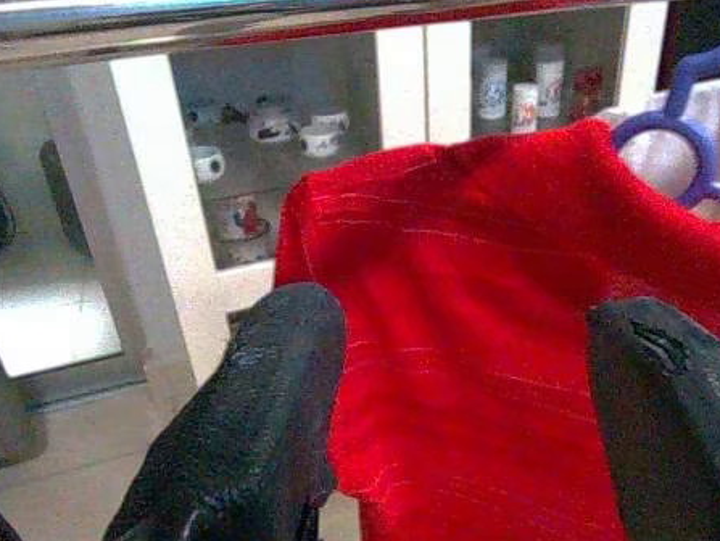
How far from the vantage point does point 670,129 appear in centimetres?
24.7

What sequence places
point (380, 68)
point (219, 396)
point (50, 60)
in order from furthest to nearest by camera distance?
1. point (380, 68)
2. point (50, 60)
3. point (219, 396)

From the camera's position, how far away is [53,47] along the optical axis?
16.7 centimetres

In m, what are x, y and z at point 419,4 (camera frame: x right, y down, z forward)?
(0.017, -0.074, 0.182)

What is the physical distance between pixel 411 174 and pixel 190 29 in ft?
0.457

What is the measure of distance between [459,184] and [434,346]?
8.1 cm

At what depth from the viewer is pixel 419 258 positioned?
303mm

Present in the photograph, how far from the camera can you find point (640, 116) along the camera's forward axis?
252mm

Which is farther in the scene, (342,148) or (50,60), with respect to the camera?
(342,148)

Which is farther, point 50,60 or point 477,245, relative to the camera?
point 477,245

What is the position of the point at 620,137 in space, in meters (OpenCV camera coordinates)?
(0.104, -0.053, 0.253)

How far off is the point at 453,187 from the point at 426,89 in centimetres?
56.5

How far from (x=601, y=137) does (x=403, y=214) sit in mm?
98

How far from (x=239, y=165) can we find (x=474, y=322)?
659 mm

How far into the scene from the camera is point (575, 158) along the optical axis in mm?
239

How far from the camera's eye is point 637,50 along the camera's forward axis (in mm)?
870

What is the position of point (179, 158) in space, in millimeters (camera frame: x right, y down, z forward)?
(-204, -128, 770)

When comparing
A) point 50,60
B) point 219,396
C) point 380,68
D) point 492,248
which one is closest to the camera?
point 219,396

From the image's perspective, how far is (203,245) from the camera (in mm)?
821

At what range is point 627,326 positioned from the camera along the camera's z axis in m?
0.080

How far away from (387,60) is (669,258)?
61.9 centimetres

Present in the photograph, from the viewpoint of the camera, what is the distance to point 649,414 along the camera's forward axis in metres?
0.074

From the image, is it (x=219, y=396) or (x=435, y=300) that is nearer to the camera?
(x=219, y=396)
